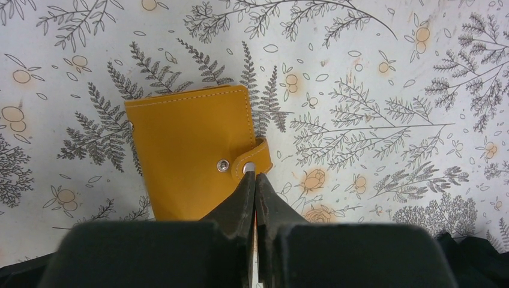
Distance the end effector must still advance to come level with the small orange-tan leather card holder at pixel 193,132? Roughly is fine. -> approx. 0.03 meters
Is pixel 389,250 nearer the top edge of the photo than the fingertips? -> no
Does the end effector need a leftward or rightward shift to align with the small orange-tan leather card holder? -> left
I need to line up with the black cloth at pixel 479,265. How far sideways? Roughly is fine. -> right 0.21 meters
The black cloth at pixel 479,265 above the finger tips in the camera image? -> no
